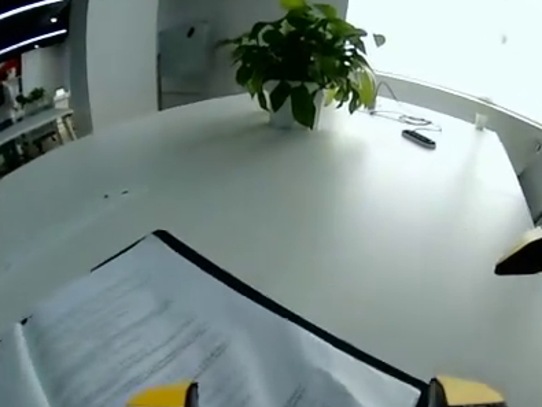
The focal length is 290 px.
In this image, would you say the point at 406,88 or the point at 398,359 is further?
the point at 406,88

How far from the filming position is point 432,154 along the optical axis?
64.0 centimetres

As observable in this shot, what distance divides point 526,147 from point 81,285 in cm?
238.0

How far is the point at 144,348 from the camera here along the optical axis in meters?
0.180

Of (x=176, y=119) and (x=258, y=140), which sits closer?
(x=258, y=140)

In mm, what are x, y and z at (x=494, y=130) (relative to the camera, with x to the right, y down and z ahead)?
(1538, -602, 1566)

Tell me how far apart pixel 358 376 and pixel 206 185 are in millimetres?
341

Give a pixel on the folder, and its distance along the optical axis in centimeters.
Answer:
(205, 385), 15.6 centimeters

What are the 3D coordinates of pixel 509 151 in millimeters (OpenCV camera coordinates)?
(1672, -468, 1543)

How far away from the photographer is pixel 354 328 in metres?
0.207

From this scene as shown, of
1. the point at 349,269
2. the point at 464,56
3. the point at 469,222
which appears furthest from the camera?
the point at 464,56

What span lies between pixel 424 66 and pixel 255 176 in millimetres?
1989

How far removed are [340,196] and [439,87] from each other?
1.928 metres

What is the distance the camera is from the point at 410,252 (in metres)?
0.292

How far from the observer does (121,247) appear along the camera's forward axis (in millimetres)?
299

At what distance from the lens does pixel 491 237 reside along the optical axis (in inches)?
12.70

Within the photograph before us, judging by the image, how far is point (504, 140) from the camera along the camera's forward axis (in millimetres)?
1544

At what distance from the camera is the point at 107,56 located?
6.719 feet
